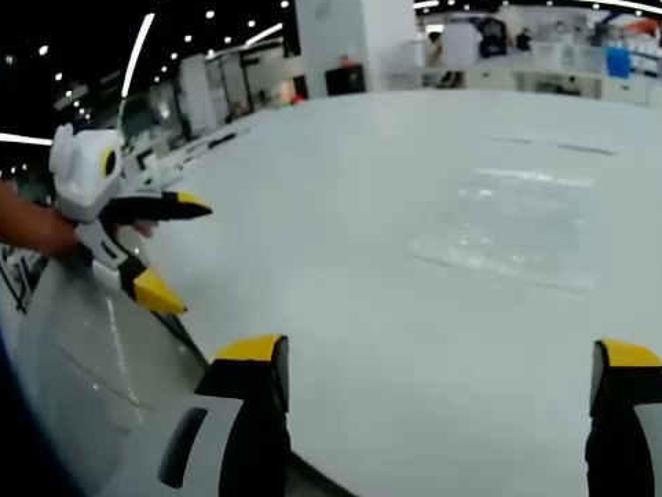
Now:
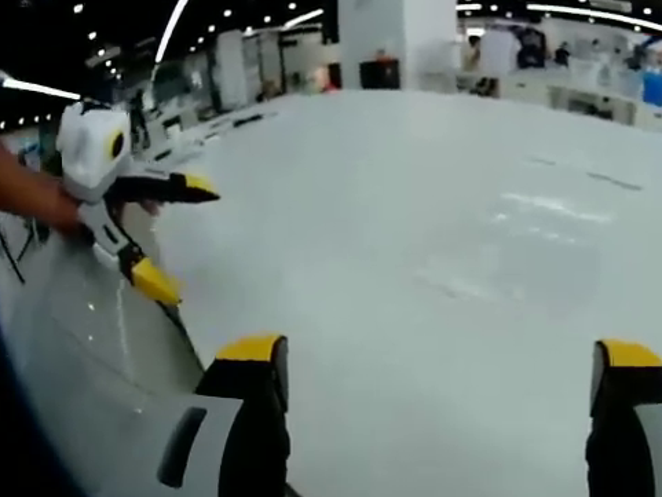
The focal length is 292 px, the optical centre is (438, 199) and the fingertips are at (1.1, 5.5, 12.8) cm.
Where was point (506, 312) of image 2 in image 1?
[500, 283]
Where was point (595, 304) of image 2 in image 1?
[586, 268]
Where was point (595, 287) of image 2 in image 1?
[583, 250]
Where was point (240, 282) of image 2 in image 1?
[239, 287]
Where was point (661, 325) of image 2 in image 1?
[654, 280]
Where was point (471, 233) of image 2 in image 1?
[454, 213]
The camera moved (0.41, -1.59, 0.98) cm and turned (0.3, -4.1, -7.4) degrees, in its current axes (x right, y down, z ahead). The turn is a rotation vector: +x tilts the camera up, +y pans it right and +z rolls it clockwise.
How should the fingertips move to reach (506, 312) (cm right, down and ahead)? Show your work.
Same point in image 1: (500, 283)
Lens distortion: too large to triangulate
Depth by eye: about 22.8 cm
Right of the camera: about 5.8 cm
Down from the camera: about 9.6 cm
From the fingertips = (right, down, depth) - fingertips = (5.8, 9.6, 22.8) - (1.1, 5.5, 12.8) = (4.7, 4.1, 10.0) cm
If I closed now, would that point be between the fingertips? no
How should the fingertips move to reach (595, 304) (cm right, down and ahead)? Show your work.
Same point in image 1: (586, 268)
Lens distortion: too large to triangulate
Depth by eye: about 22.7 cm
Right of the camera: about 14.4 cm
Down from the camera: about 9.7 cm
From the fingertips = (right, down, depth) - fingertips = (14.4, 9.7, 22.7) - (1.1, 5.5, 12.8) = (13.3, 4.2, 9.9) cm
If I closed now, would that point be between the fingertips? no
